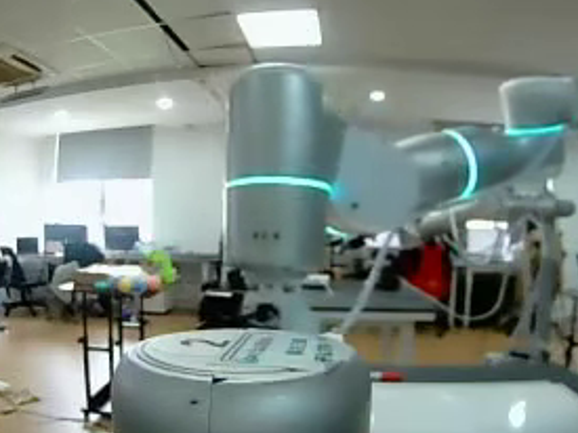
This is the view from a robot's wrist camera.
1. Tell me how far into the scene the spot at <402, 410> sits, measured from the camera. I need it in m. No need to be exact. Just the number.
0.6
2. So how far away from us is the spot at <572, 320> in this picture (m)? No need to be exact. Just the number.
2.2
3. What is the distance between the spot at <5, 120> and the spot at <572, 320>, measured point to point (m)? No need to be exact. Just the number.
6.0
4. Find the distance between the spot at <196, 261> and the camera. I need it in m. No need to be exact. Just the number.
4.9
